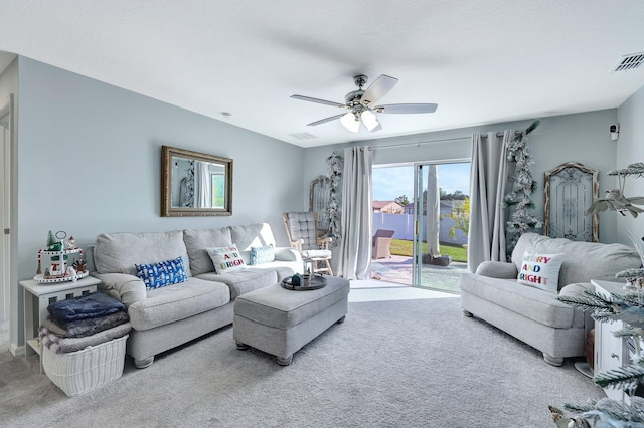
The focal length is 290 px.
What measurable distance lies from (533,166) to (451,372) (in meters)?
3.07

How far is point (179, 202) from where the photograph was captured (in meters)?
3.63

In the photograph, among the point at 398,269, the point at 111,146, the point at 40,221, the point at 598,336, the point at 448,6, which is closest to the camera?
the point at 448,6

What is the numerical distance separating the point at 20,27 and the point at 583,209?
18.8 ft

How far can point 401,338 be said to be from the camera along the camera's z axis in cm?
287

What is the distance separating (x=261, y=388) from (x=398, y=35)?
271 centimetres

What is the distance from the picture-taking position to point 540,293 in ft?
8.72

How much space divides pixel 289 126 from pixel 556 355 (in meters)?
3.97

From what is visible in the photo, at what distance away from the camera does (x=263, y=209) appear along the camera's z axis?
4.95 metres

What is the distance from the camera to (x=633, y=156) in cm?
298

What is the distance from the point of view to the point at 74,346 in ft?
6.38

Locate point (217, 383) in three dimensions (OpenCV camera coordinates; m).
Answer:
(-0.76, 1.24, 2.11)

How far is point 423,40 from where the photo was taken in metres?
2.11

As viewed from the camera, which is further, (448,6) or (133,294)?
(133,294)

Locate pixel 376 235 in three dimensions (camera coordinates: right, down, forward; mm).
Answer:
(1031, 407, 5422)

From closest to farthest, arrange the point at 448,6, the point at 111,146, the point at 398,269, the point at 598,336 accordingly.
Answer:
the point at 448,6 → the point at 598,336 → the point at 111,146 → the point at 398,269

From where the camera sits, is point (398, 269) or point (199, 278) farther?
point (398, 269)

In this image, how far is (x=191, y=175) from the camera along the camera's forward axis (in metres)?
3.76

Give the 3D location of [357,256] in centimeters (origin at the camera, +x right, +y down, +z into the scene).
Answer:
(63, 76, 511)

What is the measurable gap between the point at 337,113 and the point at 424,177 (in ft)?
6.32

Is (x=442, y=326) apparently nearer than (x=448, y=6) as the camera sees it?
No

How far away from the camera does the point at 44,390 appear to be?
6.61ft

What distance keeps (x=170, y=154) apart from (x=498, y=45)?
11.3 ft
